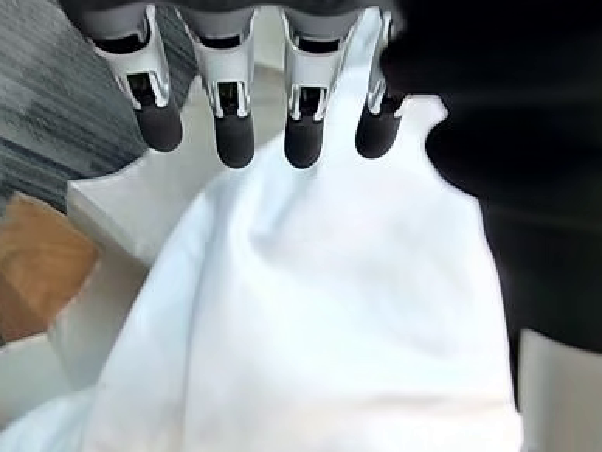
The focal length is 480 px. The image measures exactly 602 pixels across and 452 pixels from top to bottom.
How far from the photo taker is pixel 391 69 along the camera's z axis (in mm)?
66

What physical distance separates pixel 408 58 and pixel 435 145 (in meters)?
0.013

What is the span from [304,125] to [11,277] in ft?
1.599

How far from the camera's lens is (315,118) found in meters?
0.163

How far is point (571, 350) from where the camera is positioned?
0.065m

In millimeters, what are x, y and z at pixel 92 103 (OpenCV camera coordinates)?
(-278, -163, 636)

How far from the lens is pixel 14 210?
575mm

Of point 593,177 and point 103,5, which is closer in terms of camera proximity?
point 593,177

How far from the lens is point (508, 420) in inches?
8.87

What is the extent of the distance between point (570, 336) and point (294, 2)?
58 millimetres

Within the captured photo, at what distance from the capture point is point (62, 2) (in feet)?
0.254

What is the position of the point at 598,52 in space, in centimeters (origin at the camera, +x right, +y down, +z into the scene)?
(2.8, -1.6, 4.9)

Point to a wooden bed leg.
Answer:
(30, 264)

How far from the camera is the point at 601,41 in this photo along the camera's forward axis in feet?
0.159

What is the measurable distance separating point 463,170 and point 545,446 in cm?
4.4

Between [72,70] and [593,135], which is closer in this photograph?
[593,135]

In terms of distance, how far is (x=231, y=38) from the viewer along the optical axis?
4.89 inches

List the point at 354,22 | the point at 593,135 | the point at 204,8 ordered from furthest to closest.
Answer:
the point at 354,22, the point at 204,8, the point at 593,135
